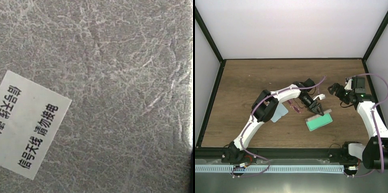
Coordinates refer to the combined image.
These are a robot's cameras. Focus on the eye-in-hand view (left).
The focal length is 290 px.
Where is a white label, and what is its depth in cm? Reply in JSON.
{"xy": [26, 134], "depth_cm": 8.4}
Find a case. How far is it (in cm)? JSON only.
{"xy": [81, 69], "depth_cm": 8.3}
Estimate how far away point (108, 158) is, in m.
0.084
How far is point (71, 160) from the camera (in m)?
0.084
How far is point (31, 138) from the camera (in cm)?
8.4
